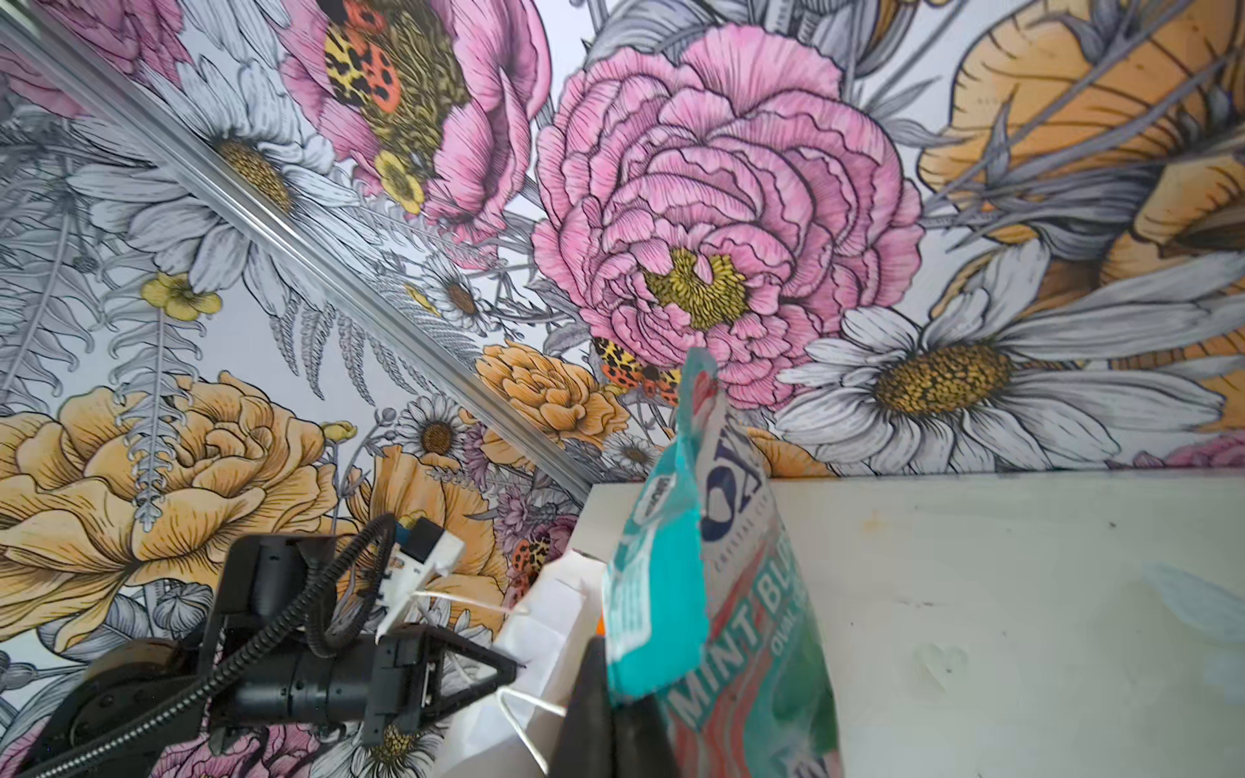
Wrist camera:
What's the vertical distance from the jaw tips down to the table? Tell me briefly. The drop is 40.6 cm.
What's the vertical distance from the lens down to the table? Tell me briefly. It's 48.3 cm up.
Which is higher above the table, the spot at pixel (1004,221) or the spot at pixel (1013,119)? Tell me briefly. The spot at pixel (1013,119) is higher.
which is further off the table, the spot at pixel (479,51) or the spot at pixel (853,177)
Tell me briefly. It's the spot at pixel (479,51).
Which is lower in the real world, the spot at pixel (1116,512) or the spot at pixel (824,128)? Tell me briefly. The spot at pixel (1116,512) is lower.
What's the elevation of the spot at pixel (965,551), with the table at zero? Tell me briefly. It's 0.0 cm up.
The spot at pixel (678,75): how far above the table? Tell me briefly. Its height is 44.0 cm.
